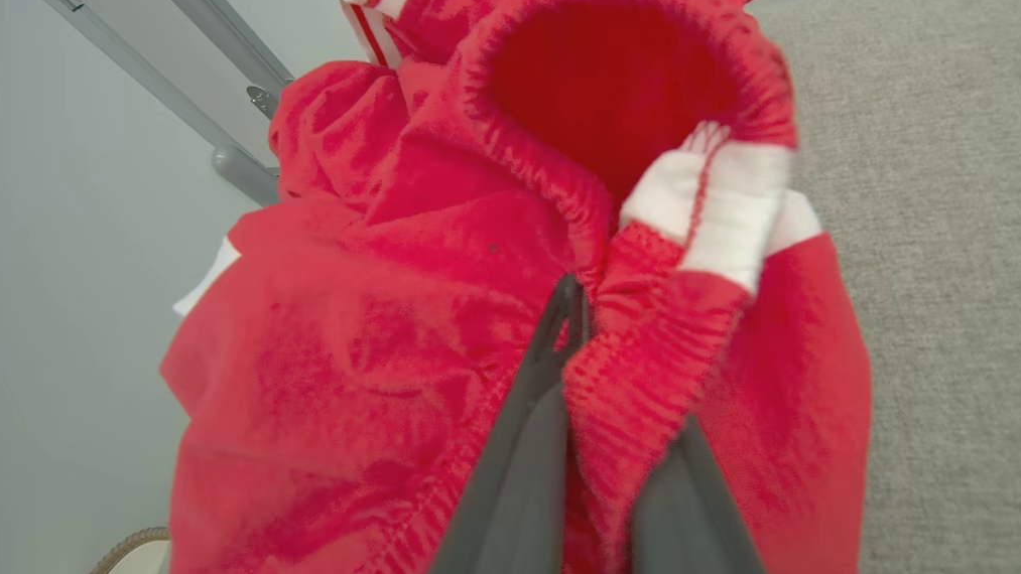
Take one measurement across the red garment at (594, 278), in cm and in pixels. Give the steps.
Real size ~ 15.3 cm
Edge pixels: (215, 278), (840, 278)
Size in pixels = 840 - 215 = 625 px
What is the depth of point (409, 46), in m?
0.175
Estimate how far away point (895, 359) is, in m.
0.124
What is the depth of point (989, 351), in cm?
11.7
